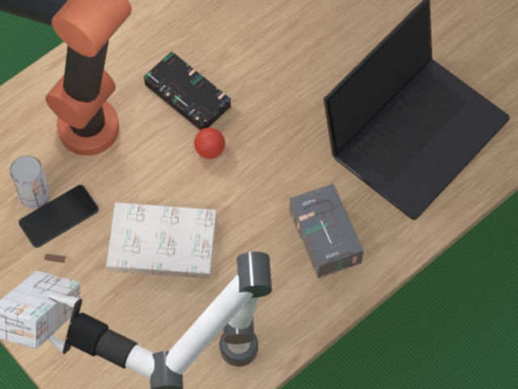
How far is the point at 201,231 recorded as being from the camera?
274.6 centimetres

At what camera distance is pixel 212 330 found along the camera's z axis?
232.6cm

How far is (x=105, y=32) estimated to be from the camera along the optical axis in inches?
93.72

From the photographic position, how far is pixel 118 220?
108.48 inches

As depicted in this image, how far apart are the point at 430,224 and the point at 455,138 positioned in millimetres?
206

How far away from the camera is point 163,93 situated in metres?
2.879

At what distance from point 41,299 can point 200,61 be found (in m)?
0.778

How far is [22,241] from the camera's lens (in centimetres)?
276.3

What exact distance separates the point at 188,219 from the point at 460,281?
104.2 centimetres

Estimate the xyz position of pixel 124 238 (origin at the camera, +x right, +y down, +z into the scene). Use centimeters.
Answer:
(-27.5, 9.0, 273.8)

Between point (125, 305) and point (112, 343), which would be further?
point (125, 305)

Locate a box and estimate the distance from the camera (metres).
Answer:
(36,309), 2.368 metres

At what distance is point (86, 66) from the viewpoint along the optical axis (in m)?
2.522

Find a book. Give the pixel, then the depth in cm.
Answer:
[161,241], 273.6 cm

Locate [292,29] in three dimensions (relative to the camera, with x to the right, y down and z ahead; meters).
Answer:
(0.075, -0.368, 2.992)

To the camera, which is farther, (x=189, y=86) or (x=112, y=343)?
(x=189, y=86)

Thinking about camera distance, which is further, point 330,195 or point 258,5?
point 258,5

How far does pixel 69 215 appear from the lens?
2780 mm

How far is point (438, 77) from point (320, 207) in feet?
1.430
